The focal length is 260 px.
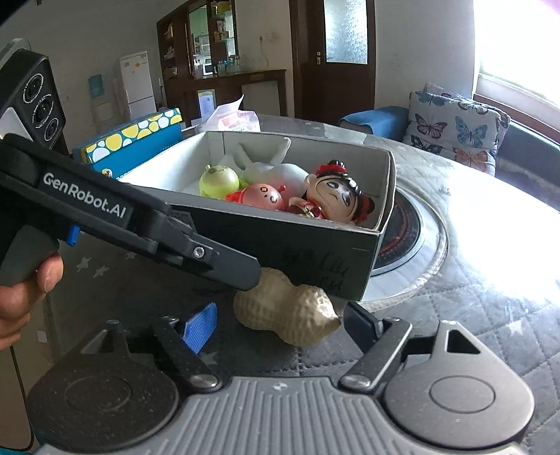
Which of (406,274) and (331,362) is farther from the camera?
(406,274)

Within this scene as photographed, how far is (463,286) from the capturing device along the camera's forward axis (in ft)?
0.660

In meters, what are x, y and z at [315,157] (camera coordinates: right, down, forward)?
(0.047, -0.114, 0.336)

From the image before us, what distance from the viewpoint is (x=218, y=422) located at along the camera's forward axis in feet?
0.139

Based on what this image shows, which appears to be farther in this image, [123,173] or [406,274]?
[123,173]

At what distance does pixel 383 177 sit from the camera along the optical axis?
31.0cm

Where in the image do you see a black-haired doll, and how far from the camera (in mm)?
[333, 199], 236 mm

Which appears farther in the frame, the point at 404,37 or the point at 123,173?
the point at 404,37

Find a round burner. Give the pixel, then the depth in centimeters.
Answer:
[402, 230], 27.8 centimeters

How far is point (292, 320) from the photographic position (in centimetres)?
15.5

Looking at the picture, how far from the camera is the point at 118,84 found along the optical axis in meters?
3.048

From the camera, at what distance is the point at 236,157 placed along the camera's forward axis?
0.360 meters

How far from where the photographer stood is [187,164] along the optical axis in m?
0.358

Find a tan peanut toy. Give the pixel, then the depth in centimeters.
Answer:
[287,308], 15.9 centimeters

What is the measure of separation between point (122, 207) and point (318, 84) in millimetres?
2668

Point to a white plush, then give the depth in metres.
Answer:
(273,168), 0.303 metres

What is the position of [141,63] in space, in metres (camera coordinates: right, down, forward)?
(-2.228, -2.854, 2.988)

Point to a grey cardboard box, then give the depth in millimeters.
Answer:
(280, 241), 190 millimeters

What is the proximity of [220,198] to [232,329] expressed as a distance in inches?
6.21

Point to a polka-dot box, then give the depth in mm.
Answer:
[133, 139], 417 mm

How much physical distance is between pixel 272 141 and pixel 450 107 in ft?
4.657

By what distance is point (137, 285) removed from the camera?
227 mm

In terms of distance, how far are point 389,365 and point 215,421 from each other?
0.151 feet
